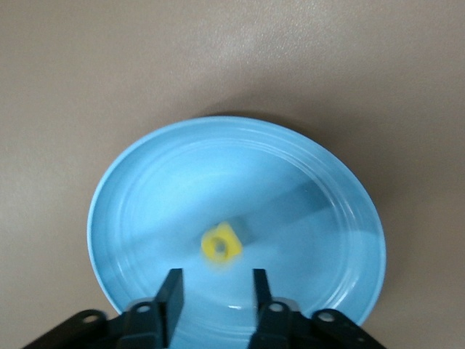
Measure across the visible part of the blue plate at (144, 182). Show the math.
Actual span ≈ 19.0 cm
Edge pixels: (91, 260), (371, 202)
Span in the image = sqrt((371 - 91)^2 + (260 - 202)^2) = 286 px
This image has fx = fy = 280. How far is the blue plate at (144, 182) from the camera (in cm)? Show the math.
Depth = focal length * actual span / span in the image = 280 * 19.0 / 286 = 18.6 cm
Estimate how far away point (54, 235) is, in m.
0.23
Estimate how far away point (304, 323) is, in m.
0.11
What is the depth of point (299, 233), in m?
0.19
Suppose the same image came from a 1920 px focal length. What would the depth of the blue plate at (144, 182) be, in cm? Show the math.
Depth = focal length * actual span / span in the image = 1920 * 19.0 / 286 = 127.6 cm
